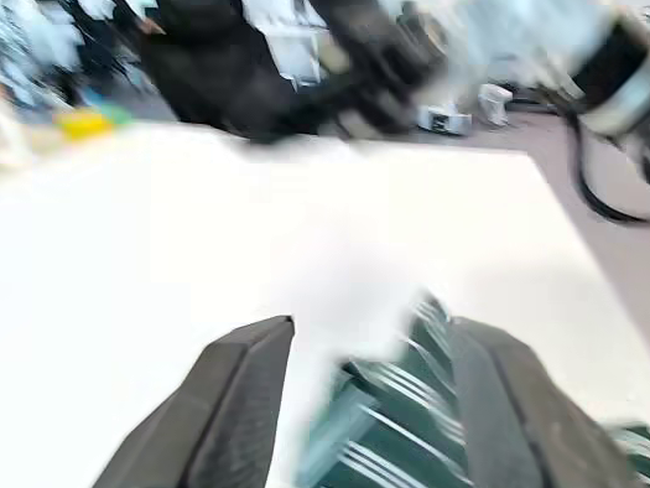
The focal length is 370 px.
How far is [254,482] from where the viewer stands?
70mm

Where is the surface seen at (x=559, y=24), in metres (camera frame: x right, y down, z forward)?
(0.130, -0.122, 0.213)

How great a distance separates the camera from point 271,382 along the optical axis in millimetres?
83

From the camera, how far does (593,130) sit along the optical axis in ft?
0.782

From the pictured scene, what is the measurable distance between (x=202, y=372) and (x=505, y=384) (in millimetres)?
54

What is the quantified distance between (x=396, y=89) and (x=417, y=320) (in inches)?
5.98

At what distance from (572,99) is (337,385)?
226 millimetres

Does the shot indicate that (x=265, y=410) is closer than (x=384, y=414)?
Yes

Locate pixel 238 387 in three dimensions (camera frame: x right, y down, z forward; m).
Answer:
(-0.015, 0.025, 0.066)

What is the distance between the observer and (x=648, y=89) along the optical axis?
0.213 metres

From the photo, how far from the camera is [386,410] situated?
19.5cm

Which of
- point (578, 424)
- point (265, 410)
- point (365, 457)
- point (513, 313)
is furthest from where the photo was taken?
point (513, 313)

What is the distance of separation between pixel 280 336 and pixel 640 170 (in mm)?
260

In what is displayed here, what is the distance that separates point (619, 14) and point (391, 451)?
0.877ft

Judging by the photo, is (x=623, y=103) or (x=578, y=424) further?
(x=623, y=103)

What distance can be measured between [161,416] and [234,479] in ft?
0.054

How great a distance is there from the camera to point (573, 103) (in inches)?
9.10

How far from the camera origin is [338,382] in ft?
0.701

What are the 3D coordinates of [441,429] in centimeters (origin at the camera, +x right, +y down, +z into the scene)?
(6.1, 9.8, 18.4)

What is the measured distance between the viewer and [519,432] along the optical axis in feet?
0.180

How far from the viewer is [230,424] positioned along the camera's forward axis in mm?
62

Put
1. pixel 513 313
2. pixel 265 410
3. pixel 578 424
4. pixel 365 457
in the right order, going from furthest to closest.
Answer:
pixel 513 313 > pixel 365 457 > pixel 265 410 > pixel 578 424

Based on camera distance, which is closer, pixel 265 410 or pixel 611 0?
pixel 265 410
